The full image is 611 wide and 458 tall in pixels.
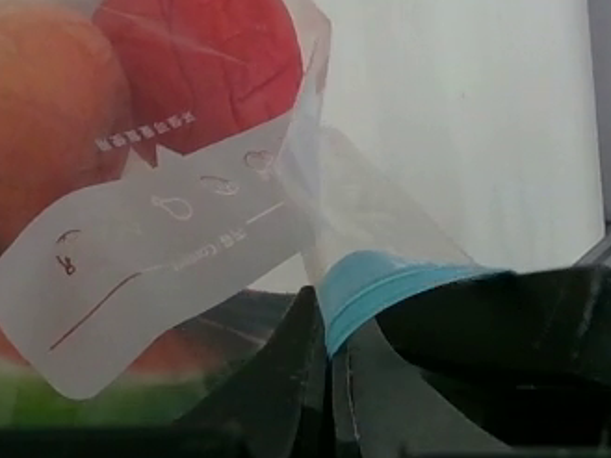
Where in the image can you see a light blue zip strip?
(377, 282)

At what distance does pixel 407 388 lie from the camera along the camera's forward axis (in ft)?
0.303

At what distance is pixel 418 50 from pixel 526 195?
17.8 centimetres

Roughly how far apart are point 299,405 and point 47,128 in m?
0.149

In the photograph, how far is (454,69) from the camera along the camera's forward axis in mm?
455

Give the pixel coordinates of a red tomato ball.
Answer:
[201,41]

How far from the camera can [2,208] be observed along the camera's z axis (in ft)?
0.663

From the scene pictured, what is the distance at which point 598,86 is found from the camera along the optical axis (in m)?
0.688

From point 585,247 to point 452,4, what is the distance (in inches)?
11.67

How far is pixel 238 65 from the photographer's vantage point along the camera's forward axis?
0.241 metres

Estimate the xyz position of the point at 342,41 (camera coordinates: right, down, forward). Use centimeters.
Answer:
(1.9, -9.6, 36.7)

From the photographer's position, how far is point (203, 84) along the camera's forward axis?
0.235 meters

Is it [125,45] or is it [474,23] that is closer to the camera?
[125,45]

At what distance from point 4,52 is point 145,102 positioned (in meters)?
0.042

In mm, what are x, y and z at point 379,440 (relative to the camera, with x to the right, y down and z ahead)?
(8, 22, 74)

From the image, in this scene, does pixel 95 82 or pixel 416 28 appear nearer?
pixel 95 82

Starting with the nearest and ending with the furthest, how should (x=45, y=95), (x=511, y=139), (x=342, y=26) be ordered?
(x=45, y=95), (x=342, y=26), (x=511, y=139)

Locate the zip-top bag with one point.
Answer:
(169, 230)

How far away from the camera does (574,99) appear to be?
613mm

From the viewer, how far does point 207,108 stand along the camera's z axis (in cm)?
23.4
